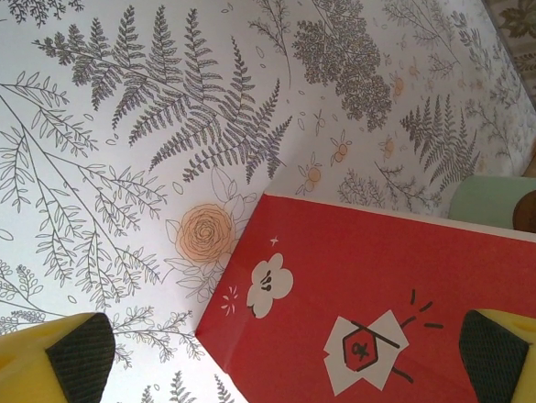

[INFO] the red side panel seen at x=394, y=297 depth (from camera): 14.2 cm
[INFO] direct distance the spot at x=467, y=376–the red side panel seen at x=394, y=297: 3.7 cm
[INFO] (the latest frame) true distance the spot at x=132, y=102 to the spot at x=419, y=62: 27.8 cm
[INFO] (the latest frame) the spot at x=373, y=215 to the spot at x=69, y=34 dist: 18.0 cm
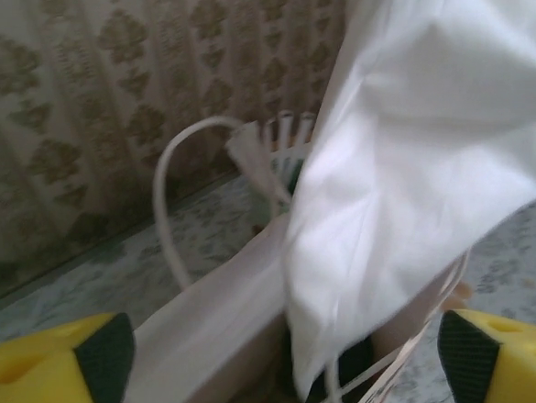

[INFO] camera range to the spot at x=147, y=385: 23.1 cm
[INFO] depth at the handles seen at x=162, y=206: 66.6 cm
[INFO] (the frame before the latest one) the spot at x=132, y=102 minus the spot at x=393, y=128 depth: -12.7 cm
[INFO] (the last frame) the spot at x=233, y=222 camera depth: 63.6 cm
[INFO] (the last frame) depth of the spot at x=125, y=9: 47.1 cm
